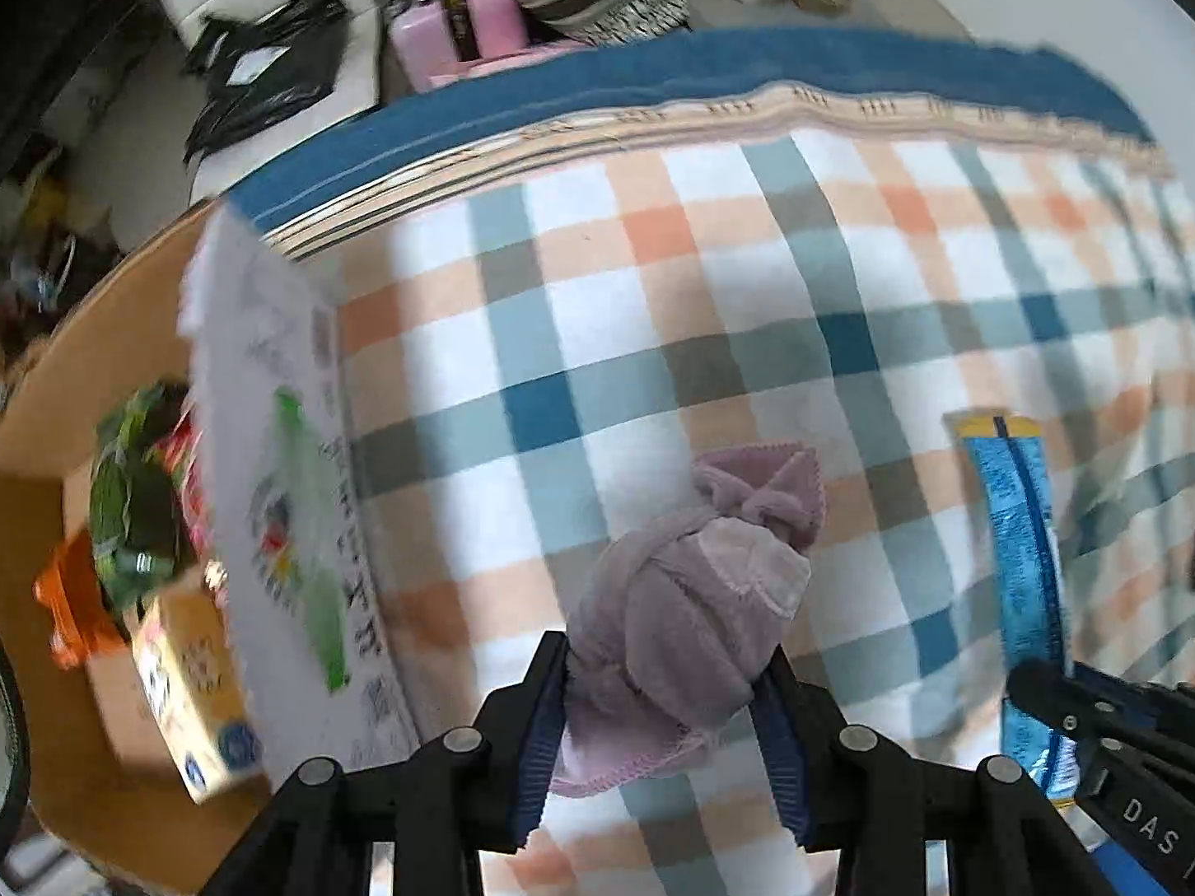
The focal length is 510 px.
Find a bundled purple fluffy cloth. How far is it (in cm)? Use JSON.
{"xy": [680, 619], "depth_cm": 10.4}
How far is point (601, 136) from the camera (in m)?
0.210
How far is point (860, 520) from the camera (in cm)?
21.1
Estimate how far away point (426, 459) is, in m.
0.201
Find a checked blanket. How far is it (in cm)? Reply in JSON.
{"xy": [589, 300], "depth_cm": 20.8}
